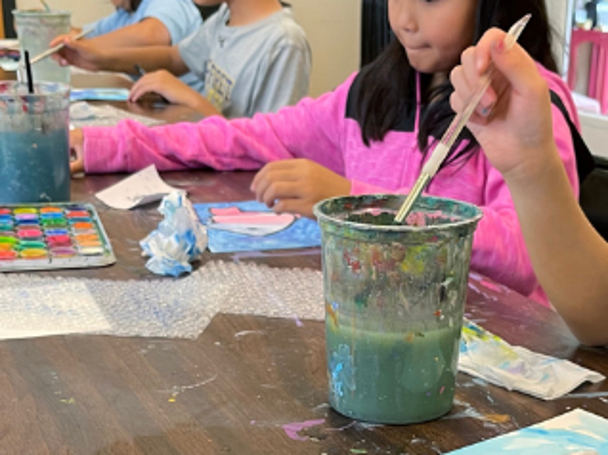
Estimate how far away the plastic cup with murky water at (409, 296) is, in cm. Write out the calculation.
Opposite edges: (397, 195), (397, 425)
Actual size ≈ 15.5 cm
Size in pixels = 425 - 195 = 230 px
Focal length ≈ 1080 px
Distance from the camera = focal length * actual size / size in pixels = 1080 * 15.5 / 230 = 72.8 cm
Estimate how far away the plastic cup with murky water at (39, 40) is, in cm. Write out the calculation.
Opposite edges: (38, 10), (38, 86)
Actual size ≈ 15.6 cm
Size in pixels = 86 - 10 = 76 px
Distance from the camera = focal length * actual size / size in pixels = 1080 * 15.6 / 76 = 221.7 cm
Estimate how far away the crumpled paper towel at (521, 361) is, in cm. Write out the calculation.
Opposite edges: (462, 326), (600, 381)
Actual size ≈ 11.6 cm
Size in pixels = sqrt((600 - 462)^2 + (381 - 326)^2) = 149 px
Distance from the camera = focal length * actual size / size in pixels = 1080 * 11.6 / 149 = 84.1 cm
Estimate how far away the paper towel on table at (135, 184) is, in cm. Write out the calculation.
Opposite edges: (98, 200), (156, 169)
Actual size ≈ 8.5 cm
Size in pixels = sqrt((156 - 98)^2 + (200 - 169)^2) = 66 px
Distance from the camera = focal length * actual size / size in pixels = 1080 * 8.5 / 66 = 139.1 cm
